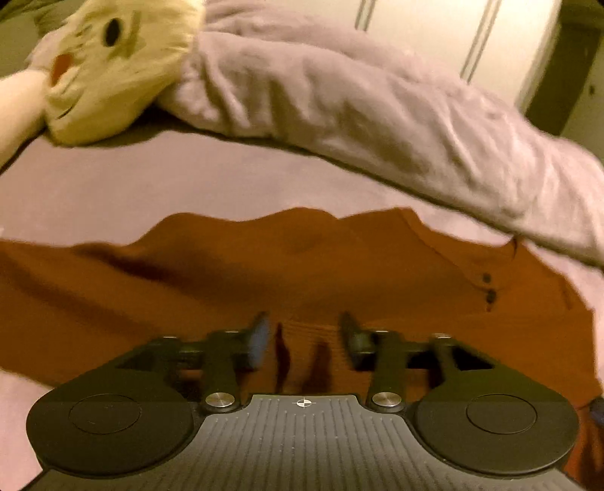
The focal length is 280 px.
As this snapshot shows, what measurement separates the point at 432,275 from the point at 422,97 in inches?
9.89

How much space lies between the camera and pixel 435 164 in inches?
12.60

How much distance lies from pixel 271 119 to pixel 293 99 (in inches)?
1.57

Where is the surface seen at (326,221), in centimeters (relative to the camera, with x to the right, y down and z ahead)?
(2.0, -2.4, 23.6)

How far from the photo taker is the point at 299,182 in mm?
309

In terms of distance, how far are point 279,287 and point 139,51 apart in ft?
1.031

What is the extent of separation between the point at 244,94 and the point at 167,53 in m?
0.118

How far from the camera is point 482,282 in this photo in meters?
0.246

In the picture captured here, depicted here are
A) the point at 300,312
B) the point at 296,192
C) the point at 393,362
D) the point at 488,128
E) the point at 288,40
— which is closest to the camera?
the point at 393,362

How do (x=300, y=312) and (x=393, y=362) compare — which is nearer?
(x=393, y=362)

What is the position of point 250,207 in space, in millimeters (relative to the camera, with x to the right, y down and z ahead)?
(-50, -41, 266)

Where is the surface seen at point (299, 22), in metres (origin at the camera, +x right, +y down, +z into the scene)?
(-0.006, -0.448, 0.420)

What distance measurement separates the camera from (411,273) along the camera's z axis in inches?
8.76

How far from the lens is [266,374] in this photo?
14.3 centimetres

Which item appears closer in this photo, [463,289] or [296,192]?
[463,289]

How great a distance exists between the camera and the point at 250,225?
0.221m

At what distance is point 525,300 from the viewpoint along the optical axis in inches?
9.46

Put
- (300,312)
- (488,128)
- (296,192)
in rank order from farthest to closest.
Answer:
(488,128)
(296,192)
(300,312)

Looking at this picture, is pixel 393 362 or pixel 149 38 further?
pixel 149 38

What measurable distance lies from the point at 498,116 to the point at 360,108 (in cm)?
32.8

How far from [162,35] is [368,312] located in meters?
0.363

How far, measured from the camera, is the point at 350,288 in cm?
19.8

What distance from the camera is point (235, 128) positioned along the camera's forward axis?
1.112 ft
